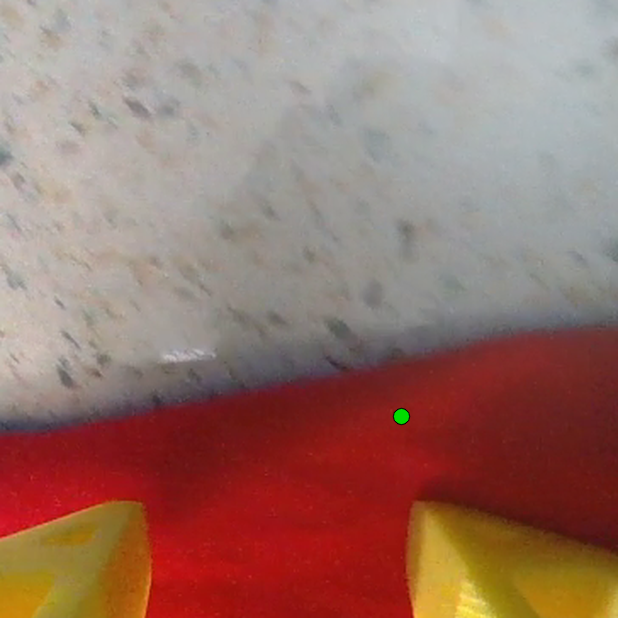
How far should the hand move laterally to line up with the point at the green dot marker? 0.6 in right
